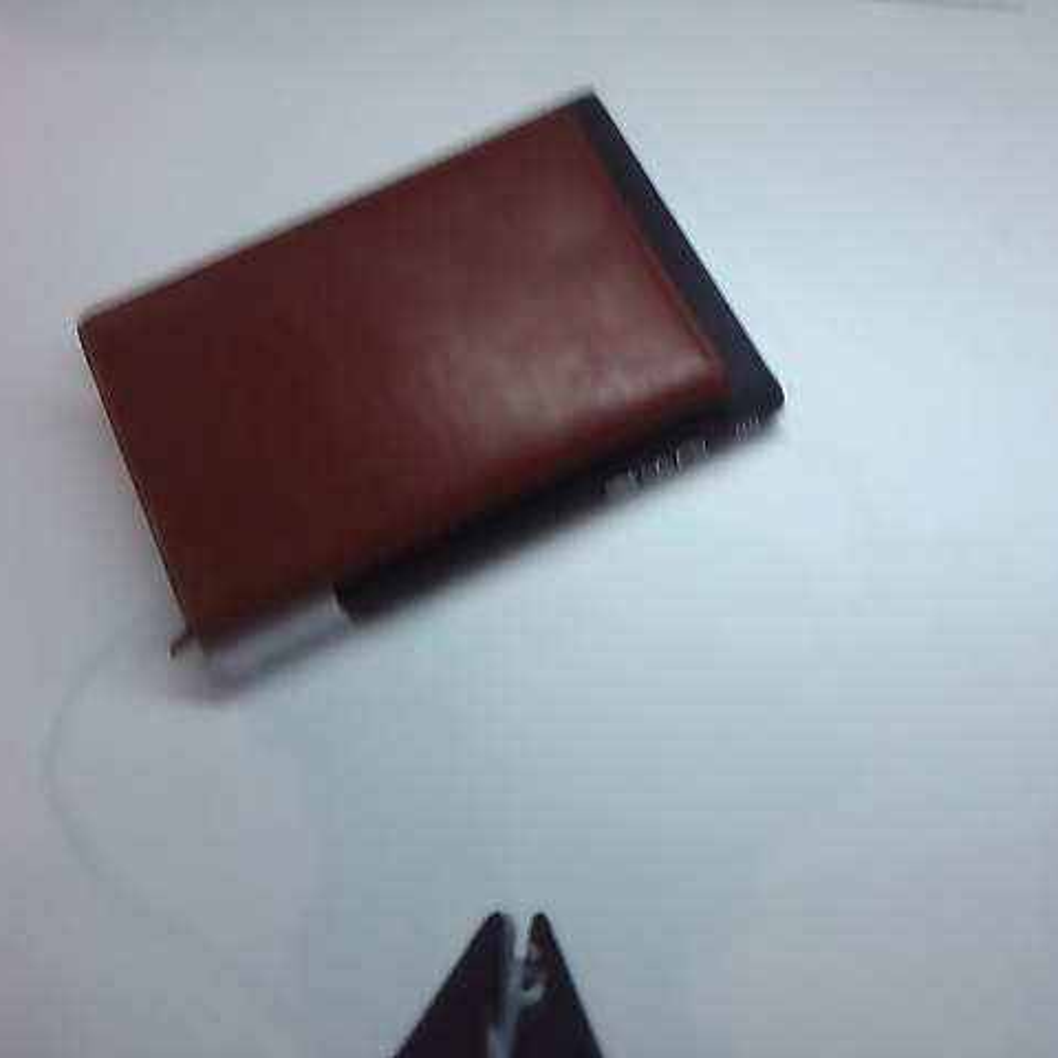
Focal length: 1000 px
Within the frame, could more equal-width items be lined up side by side to the left of the black book near (691, 265) than to its right?
Answer: yes
Which way, left or right, should the view swing so the shot moves off the black book near (691, 265) and onto the red book near (404, 364)?
Answer: left
